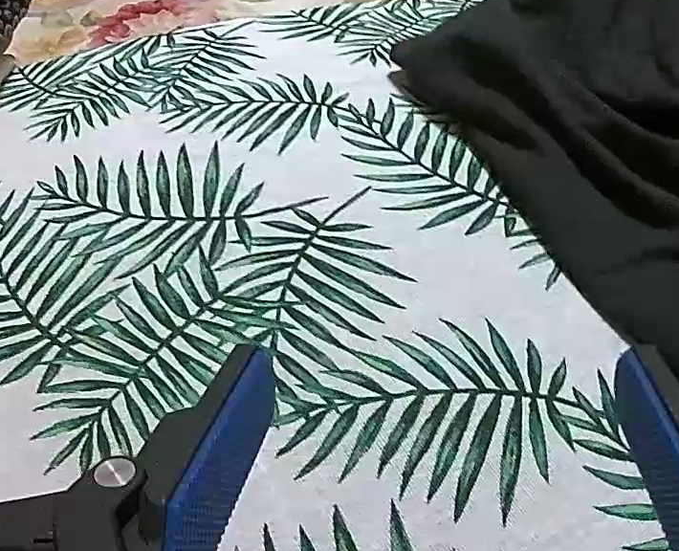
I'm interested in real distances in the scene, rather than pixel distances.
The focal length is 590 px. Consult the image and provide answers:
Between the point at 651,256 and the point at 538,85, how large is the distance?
4.69 inches

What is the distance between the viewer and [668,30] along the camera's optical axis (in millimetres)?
287

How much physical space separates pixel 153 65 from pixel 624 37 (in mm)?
309

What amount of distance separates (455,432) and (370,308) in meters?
0.064

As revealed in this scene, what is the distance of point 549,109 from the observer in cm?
30.0

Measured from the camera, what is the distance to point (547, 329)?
0.767 feet

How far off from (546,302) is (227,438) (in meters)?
0.181

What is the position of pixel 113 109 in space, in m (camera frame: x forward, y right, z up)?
(0.339, -0.143, 0.098)

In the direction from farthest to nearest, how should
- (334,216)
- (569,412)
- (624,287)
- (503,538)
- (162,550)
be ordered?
(334,216)
(624,287)
(569,412)
(503,538)
(162,550)

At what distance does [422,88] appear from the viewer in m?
0.347

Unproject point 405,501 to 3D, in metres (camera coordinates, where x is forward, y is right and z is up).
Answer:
(0.187, 0.019, -0.076)

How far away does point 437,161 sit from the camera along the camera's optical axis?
308 millimetres

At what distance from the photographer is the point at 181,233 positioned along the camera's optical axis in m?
0.269

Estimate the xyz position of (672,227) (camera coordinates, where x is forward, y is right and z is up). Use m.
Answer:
(0.260, 0.164, 0.022)

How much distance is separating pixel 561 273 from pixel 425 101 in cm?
14.9

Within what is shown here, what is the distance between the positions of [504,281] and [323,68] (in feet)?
0.663

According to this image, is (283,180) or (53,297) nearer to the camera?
(53,297)

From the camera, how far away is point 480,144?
1.030ft

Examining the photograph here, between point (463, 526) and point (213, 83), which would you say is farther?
point (213, 83)

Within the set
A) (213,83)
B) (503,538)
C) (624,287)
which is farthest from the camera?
(213,83)

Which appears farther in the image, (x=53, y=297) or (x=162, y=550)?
(x=53, y=297)

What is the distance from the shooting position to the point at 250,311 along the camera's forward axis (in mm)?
241

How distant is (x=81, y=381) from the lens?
8.42 inches
